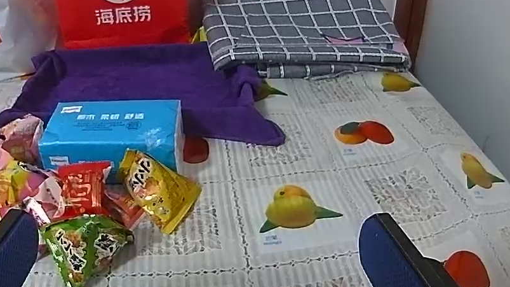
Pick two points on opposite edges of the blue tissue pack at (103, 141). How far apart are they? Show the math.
Physical size ≈ 15.9 cm
Edges: (38, 143), (183, 139)
Size in the image = √((183 - 38)² + (143 - 139)²) = 145 px
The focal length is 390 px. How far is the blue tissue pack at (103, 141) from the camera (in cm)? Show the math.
Distance = focal length · physical size / size in the image = 390 · 15.9 / 145 = 42.8 cm
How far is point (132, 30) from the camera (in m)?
0.649
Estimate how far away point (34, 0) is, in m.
0.633
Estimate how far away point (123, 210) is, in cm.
36.9
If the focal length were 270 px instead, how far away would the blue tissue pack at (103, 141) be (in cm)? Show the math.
Distance = focal length · physical size / size in the image = 270 · 15.9 / 145 = 29.6 cm
